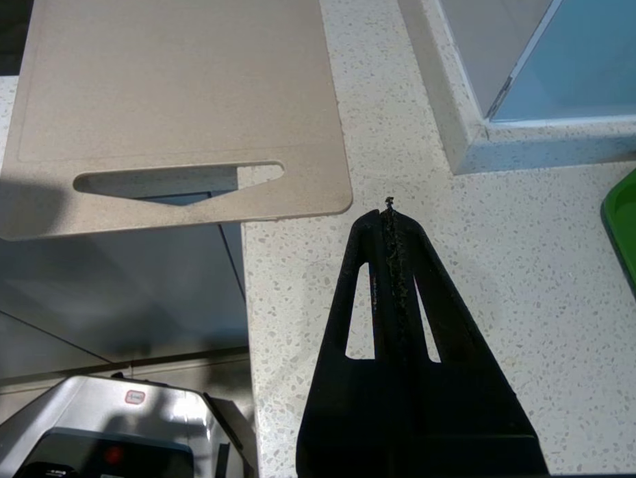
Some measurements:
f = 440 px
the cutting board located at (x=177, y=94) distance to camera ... 361mm
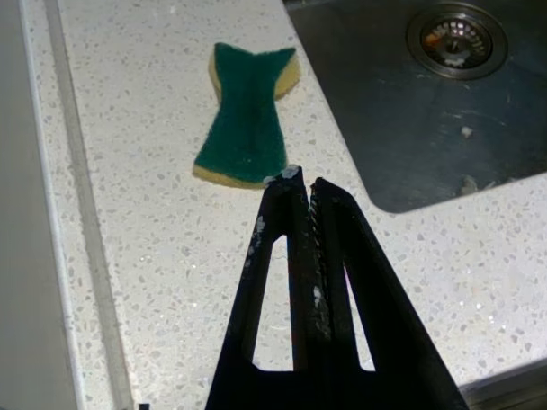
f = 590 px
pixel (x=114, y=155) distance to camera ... 360mm
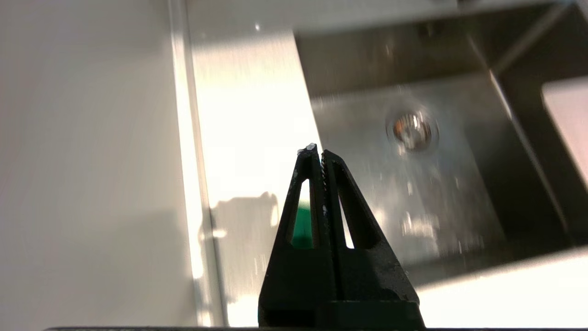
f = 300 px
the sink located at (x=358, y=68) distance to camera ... 586mm
